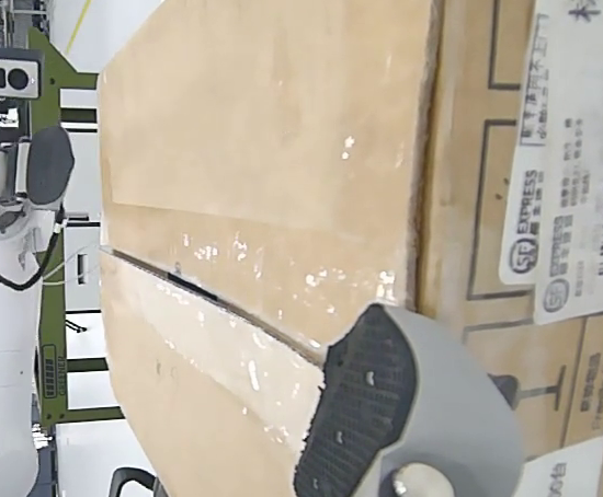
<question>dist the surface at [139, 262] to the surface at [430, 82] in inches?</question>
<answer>The distance separating the surface at [139, 262] and the surface at [430, 82] is roughly 8.5 inches.</answer>
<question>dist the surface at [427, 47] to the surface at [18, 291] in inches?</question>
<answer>The distance separating the surface at [427, 47] and the surface at [18, 291] is roughly 18.8 inches.</answer>
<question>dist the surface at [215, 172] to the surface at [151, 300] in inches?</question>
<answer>The distance separating the surface at [215, 172] and the surface at [151, 300] is roughly 4.2 inches.</answer>
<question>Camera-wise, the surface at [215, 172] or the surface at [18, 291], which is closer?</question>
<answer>Out of the surface at [215, 172] and the surface at [18, 291], closest to the camera is the surface at [215, 172].</answer>
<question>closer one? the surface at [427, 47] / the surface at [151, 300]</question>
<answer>The nearer to the camera, of the surface at [427, 47] and the surface at [151, 300], is the surface at [427, 47].</answer>
